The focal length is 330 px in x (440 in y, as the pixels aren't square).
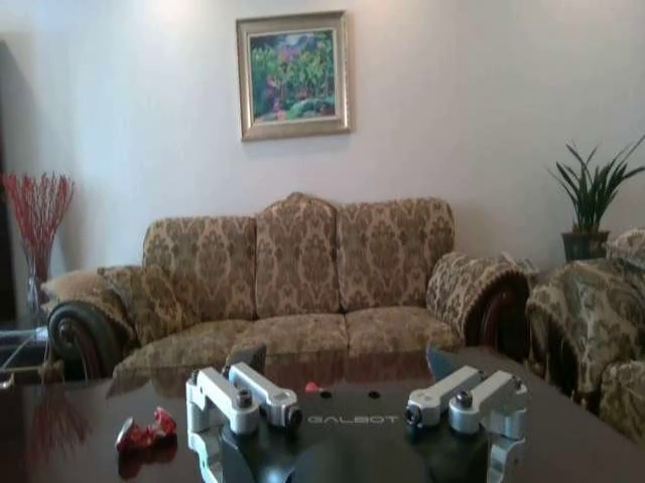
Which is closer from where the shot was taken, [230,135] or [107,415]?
[107,415]

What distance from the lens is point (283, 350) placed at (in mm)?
1470

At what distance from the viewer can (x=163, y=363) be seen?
4.831 ft

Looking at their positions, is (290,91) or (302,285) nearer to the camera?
(302,285)

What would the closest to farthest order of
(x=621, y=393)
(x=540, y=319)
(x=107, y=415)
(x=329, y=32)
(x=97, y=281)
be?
(x=107, y=415) < (x=621, y=393) < (x=540, y=319) < (x=97, y=281) < (x=329, y=32)

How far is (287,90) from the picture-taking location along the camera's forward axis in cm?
238.8

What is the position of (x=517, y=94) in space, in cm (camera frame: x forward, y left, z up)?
(236.1, -139.0, 83.0)

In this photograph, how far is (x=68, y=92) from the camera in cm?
241.8

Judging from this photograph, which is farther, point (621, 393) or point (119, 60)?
point (119, 60)

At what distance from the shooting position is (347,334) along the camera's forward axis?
1587 millimetres

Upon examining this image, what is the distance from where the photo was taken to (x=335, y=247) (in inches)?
83.38

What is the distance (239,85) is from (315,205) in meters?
0.90

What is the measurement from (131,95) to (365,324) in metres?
2.13

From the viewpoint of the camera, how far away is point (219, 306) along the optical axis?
204.6cm

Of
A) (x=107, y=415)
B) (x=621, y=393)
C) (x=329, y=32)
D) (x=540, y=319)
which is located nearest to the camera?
(x=107, y=415)

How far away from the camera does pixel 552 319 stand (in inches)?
50.31

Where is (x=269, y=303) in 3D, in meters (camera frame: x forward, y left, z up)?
(2.051, 0.352, -0.267)

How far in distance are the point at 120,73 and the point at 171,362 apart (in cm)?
184.1

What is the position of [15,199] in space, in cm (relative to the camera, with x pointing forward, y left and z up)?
(221.2, 211.1, 23.8)

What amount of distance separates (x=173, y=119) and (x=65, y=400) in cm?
185.4

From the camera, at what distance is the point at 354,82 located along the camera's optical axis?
2385mm

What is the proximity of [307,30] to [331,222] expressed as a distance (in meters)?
1.09

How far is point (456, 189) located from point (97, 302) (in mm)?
2277
